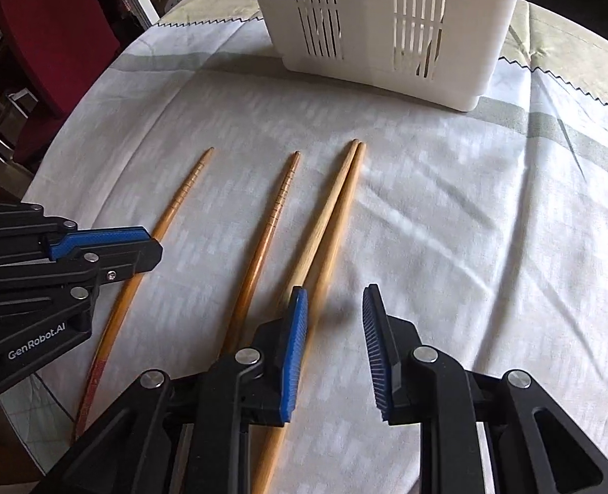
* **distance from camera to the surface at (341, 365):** 0.128 metres.
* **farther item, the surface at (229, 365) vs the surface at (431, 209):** The surface at (431, 209).
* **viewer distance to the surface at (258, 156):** 0.170 metres.
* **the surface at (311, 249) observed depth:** 0.145 metres.
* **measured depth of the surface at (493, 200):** 0.135 metres.
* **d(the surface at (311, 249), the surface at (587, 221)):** 0.154 metres.
